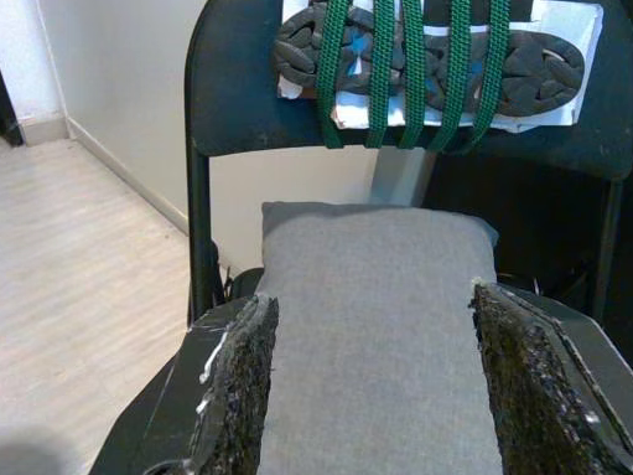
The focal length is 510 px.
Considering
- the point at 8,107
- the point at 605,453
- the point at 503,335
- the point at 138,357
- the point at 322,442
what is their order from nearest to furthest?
the point at 605,453
the point at 503,335
the point at 322,442
the point at 138,357
the point at 8,107

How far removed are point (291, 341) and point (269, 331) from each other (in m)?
0.288

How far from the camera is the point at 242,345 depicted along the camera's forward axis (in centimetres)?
7.9

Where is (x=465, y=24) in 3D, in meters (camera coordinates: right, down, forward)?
(0.120, -0.172, 0.411)

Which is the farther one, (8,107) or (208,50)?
(8,107)

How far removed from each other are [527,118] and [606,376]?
42.5cm

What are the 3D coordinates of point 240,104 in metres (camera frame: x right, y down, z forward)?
(-0.065, -0.114, 0.442)

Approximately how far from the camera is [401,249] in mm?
462

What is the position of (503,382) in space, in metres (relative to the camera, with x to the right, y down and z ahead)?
(0.034, 0.026, 0.089)

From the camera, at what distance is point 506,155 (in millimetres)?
480

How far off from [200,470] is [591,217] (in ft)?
1.905

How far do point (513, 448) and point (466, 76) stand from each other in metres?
0.385

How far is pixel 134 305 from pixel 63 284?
0.556 ft

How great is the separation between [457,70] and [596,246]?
246 millimetres

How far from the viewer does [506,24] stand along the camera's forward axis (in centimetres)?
41.1

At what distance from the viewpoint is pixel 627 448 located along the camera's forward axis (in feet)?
0.193

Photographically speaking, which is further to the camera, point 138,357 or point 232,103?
point 138,357

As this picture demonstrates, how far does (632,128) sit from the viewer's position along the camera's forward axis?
1.549 ft

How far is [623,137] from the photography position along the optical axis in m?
0.473

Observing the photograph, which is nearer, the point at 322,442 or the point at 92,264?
the point at 322,442

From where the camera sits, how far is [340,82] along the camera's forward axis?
0.415 meters

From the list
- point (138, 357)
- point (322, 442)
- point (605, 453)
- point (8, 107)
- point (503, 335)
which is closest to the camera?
point (605, 453)

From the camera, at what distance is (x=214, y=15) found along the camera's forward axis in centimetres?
42.7
